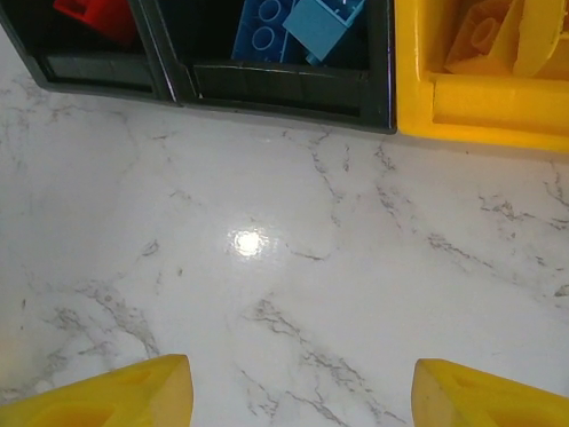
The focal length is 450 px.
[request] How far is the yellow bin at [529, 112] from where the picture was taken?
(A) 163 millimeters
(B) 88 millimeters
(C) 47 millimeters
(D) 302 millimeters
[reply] (A)
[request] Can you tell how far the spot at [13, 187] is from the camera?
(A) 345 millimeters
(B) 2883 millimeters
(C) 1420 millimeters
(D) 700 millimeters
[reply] (A)
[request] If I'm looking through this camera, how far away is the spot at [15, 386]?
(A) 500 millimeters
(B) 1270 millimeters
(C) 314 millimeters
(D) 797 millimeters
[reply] (C)
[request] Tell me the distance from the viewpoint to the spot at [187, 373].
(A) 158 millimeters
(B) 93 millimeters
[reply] (B)
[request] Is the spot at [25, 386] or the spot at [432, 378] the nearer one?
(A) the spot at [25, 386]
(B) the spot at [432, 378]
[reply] (B)
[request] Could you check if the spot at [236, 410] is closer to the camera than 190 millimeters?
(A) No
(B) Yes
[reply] (A)
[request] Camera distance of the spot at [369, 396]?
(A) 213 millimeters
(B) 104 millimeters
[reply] (A)
